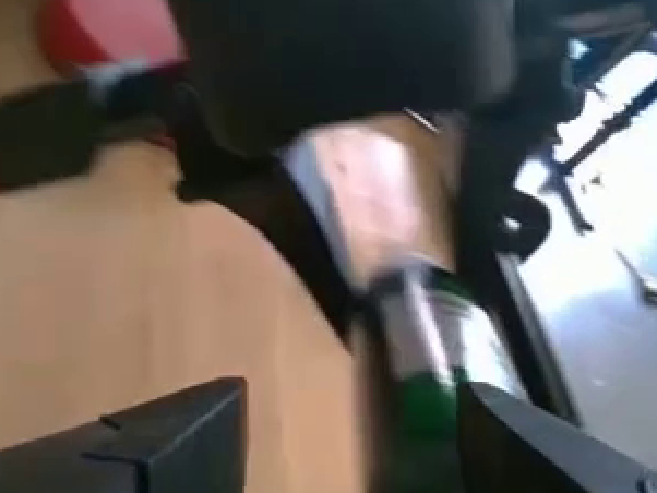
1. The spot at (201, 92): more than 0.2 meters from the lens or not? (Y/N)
N
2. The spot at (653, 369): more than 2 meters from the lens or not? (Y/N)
Y
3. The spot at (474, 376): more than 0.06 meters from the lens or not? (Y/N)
Y
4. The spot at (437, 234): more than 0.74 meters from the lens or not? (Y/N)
N
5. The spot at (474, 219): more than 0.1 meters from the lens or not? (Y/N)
Y
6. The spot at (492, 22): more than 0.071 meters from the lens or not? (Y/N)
Y
